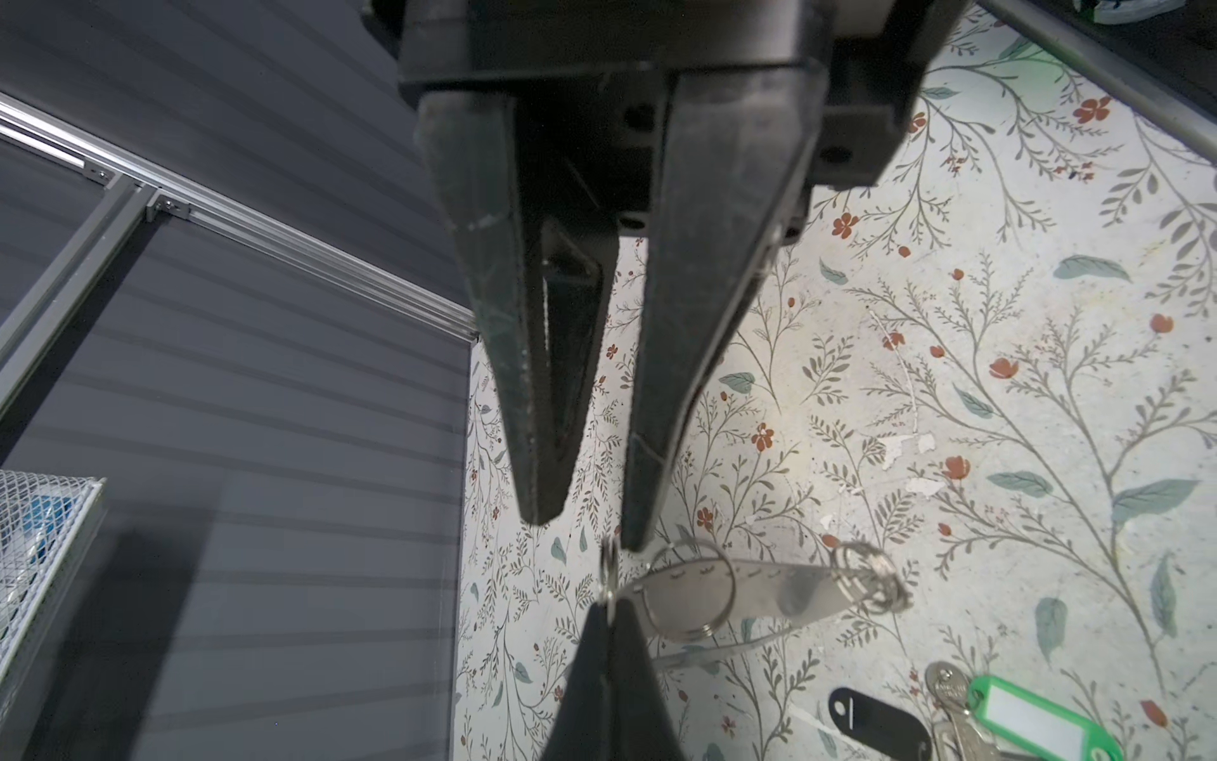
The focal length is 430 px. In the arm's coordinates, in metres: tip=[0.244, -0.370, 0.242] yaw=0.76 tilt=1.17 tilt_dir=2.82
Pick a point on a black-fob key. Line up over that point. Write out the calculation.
Black-fob key: pixel (872, 722)
Going straight down, the gripper lands at: (913, 619)
Offset right in the image ≈ -0.032 m
Offset up in the image ≈ -0.045 m
Image right, in the arm's axes = (cos(yaw), sin(yaw)) = (cos(0.76), sin(0.76)) = (0.725, 0.689)
Image up, in the arm's axes = (-sin(yaw), cos(yaw)) = (-0.689, 0.725)
Move = offset right * image right + offset up * image up = -0.032 * (0.725, 0.689) + (-0.045) * (-0.689, 0.725) = (0.008, -0.055) m
Goal = tip + move = (0.244, -0.370) + (0.008, -0.055) = (0.252, -0.425) m
Distance to move = sqrt(0.008^2 + (-0.055)^2) = 0.056 m
Lined up to begin with (within 0.02 m)? 0.056 >= 0.02, so no
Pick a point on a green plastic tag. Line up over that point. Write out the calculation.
Green plastic tag: pixel (1016, 715)
Going straight down, the gripper lands at: (913, 619)
Offset right in the image ≈ 0.031 m
Offset up in the image ≈ -0.036 m
Image right, in the arm's axes = (cos(yaw), sin(yaw)) = (cos(0.76), sin(0.76)) = (0.725, 0.689)
Image up, in the arm's axes = (-sin(yaw), cos(yaw)) = (-0.689, 0.725)
Move = offset right * image right + offset up * image up = 0.031 * (0.725, 0.689) + (-0.036) * (-0.689, 0.725) = (0.047, -0.005) m
Goal = tip + move = (0.244, -0.370) + (0.047, -0.005) = (0.291, -0.375) m
Distance to move = sqrt(0.047^2 + (-0.005)^2) = 0.047 m
Lined up to begin with (within 0.02 m)? 0.047 >= 0.02, so no
